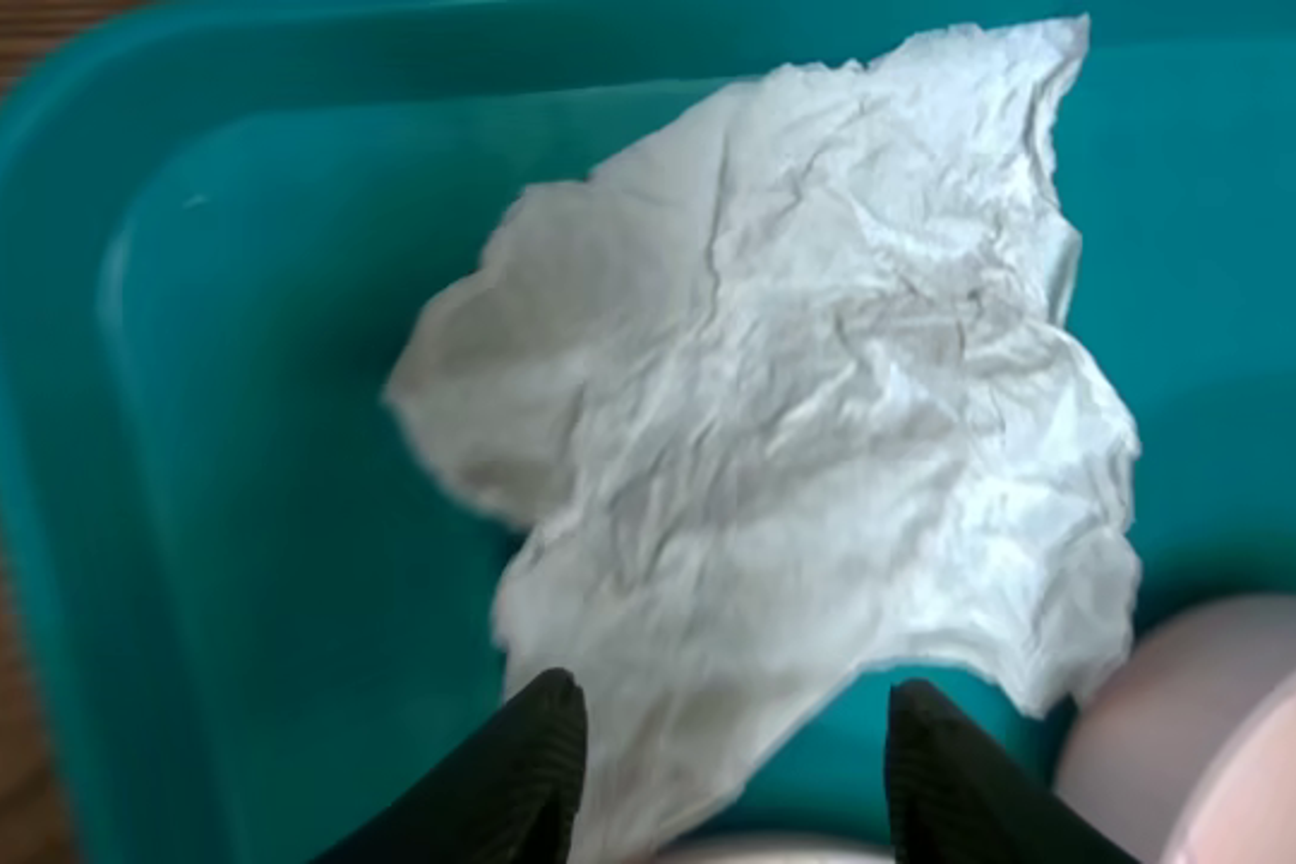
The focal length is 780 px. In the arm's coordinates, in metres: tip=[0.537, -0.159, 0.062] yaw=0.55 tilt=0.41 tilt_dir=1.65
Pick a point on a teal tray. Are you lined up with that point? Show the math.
Teal tray: at (253, 166)
Spot straight below the gripper: (687, 599)
Error right in the picture ≈ -0.073 m
Error up in the picture ≈ 0.075 m
Picture right, in the arm's axes = (cos(yaw), sin(yaw)) = (cos(0.55), sin(0.55)) = (0.853, 0.523)
Picture up, in the arm's axes = (-sin(yaw), cos(yaw)) = (-0.523, 0.853)
Move = error right × picture right + error up × picture up = -0.073 × (0.853, 0.523) + 0.075 × (-0.523, 0.853) = (-0.101, 0.026) m
Goal = tip + move = (0.537, -0.159) + (-0.101, 0.026) = (0.436, -0.133) m
Distance to move = √((-0.101)² + 0.026²) = 0.104 m
Lined up (within 0.02 m)? 0.104 ≥ 0.02, so no
